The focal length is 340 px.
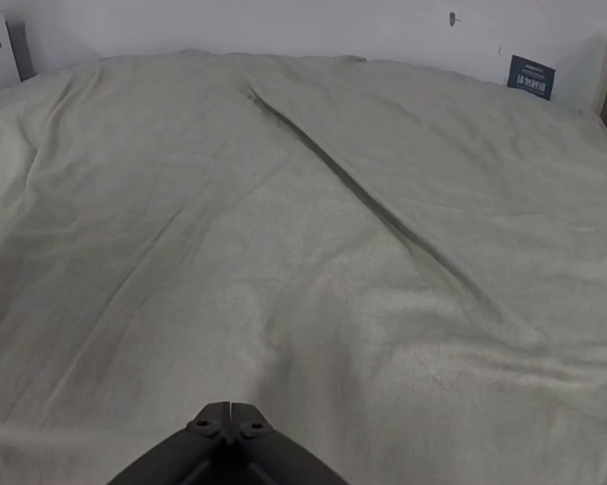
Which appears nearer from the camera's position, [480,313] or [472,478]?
[472,478]

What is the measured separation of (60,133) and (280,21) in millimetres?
795

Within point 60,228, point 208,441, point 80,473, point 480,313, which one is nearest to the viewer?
point 208,441

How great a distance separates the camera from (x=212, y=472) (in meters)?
0.068

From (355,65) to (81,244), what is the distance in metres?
0.784

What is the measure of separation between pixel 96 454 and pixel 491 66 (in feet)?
4.127

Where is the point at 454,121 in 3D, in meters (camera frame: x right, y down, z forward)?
(0.250, -0.193, 0.507)

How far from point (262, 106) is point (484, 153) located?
12.67 inches

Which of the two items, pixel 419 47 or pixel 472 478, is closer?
pixel 472 478

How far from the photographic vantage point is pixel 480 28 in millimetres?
850

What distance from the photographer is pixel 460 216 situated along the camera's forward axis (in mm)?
306

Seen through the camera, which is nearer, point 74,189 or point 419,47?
point 74,189

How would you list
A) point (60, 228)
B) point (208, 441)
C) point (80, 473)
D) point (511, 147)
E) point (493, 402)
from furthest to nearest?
point (511, 147) > point (60, 228) > point (493, 402) > point (80, 473) > point (208, 441)

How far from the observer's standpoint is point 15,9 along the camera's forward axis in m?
0.843

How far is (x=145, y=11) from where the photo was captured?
907 millimetres

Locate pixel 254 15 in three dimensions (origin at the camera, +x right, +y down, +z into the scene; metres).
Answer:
(-0.116, -0.709, 0.912)

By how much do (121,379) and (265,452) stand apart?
0.425 feet

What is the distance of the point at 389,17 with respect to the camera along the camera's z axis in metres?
0.878

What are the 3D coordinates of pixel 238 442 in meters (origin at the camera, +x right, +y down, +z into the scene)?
(-0.015, 0.052, 0.077)

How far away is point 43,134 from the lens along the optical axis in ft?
1.313

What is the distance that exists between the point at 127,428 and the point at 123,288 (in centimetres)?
9.9

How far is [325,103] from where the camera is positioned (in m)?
0.507

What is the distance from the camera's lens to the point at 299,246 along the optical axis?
0.838 feet
